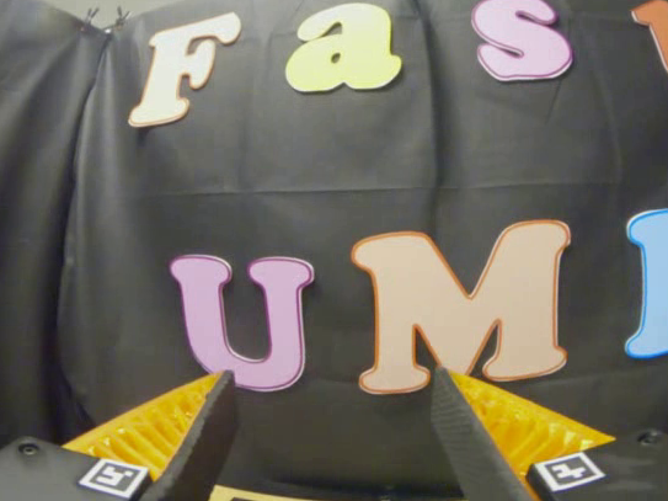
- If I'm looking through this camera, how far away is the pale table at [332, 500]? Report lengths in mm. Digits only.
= 669
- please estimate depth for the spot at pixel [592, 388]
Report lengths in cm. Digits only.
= 59.6
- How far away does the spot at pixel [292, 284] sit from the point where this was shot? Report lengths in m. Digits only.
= 0.708
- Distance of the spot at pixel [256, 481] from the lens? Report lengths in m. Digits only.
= 0.723
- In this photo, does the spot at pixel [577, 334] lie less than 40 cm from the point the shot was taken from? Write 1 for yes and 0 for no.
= 0
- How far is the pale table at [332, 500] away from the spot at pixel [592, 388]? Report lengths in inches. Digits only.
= 21.9
